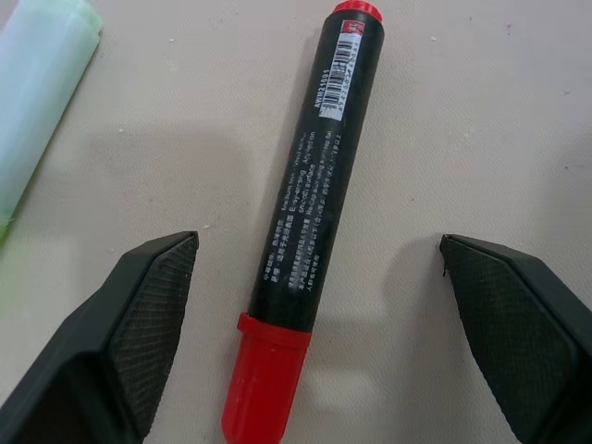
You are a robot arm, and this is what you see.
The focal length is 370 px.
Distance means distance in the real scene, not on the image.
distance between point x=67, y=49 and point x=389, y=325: 13.0 centimeters
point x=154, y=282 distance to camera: 7.2 centimeters
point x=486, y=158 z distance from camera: 10.5 centimeters
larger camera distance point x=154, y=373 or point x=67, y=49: point x=67, y=49
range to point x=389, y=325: 9.9 centimeters
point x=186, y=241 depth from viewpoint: 8.7 centimeters
